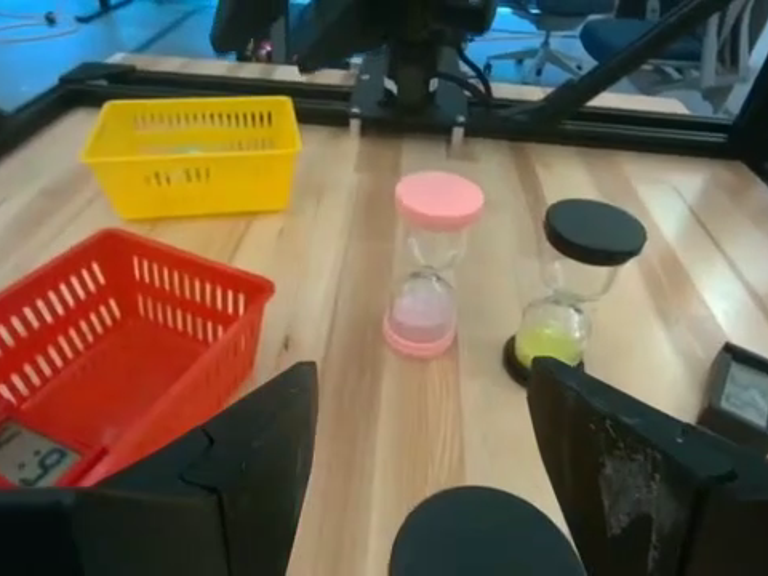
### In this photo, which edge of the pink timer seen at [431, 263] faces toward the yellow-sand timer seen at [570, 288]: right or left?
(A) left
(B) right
B

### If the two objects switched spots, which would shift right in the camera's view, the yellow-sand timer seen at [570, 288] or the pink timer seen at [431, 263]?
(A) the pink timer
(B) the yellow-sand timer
A

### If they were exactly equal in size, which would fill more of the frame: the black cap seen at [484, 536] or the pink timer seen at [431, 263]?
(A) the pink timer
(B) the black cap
B

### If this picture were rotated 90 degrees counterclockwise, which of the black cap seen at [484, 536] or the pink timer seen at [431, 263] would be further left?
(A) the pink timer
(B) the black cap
A

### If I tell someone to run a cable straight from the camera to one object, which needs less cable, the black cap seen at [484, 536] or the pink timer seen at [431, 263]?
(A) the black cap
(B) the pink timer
A

